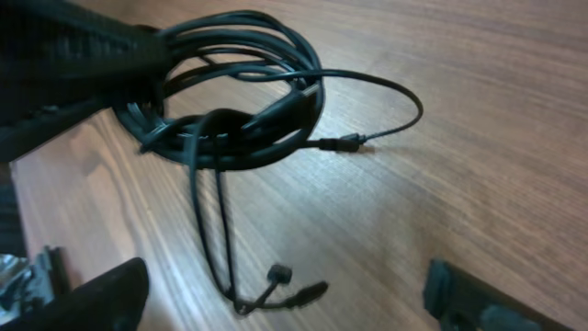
How far does the spot at column 480, row 60 sit from the spot at column 107, row 51, in cm? Answer: Roughly 27.9 centimetres in a straight line.
The spot at column 510, row 178 and the spot at column 242, row 41: which one is nearer to the camera? Answer: Going with the spot at column 242, row 41.
How far away does the spot at column 480, row 60 sit from the point where this was shot, in cm? Answer: The spot at column 480, row 60 sits about 25.6 centimetres away.
What is the distance between the camera and the spot at column 581, row 243, in cm? Answer: 18.3 centimetres.
What's the distance from my viewpoint to the spot at column 118, row 103, in cm? Answer: The camera is 12.7 centimetres from the spot at column 118, row 103.
Does the spot at column 107, row 51 lie farther from the camera than the spot at column 62, row 206? Answer: nope
The spot at column 581, row 243 is how far from the spot at column 62, row 206, in cm? Answer: Somewhere around 60.8 centimetres.
